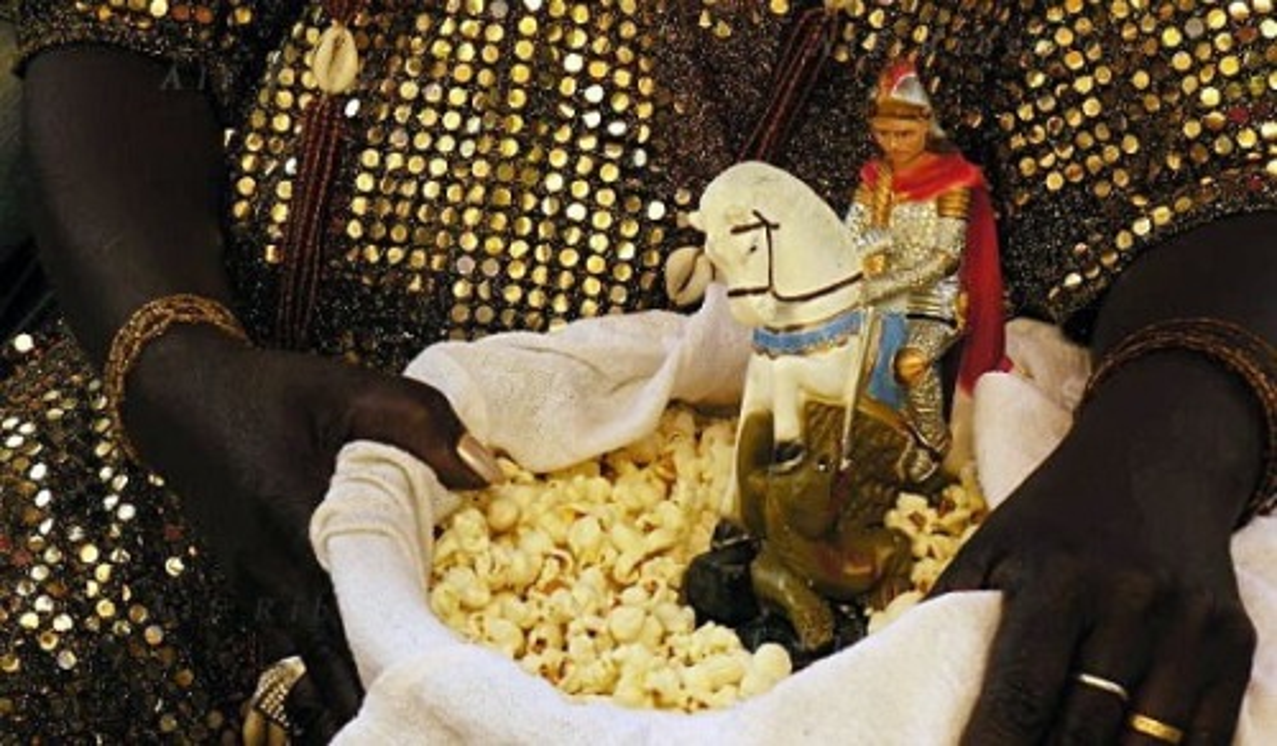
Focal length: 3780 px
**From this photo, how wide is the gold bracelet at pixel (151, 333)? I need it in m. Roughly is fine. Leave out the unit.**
0.06

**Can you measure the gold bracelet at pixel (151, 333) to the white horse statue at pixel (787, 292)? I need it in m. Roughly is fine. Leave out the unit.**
0.31

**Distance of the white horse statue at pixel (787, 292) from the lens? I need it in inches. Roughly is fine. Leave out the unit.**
53

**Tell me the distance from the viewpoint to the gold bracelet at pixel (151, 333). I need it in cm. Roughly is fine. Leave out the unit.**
152

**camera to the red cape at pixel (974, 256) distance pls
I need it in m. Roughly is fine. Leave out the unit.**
1.41

